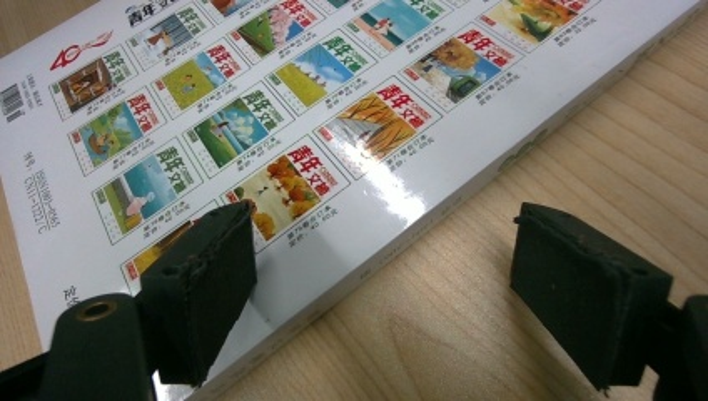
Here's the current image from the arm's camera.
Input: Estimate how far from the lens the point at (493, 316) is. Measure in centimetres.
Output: That's 10.3 centimetres.
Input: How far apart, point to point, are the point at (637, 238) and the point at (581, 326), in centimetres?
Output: About 5.8 centimetres apart.
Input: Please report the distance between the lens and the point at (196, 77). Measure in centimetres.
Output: That's 14.2 centimetres.
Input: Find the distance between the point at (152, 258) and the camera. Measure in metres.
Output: Its depth is about 0.112 metres.
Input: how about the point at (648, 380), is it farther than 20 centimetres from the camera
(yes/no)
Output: No.
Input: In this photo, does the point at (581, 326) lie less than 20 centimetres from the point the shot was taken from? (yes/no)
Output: Yes.
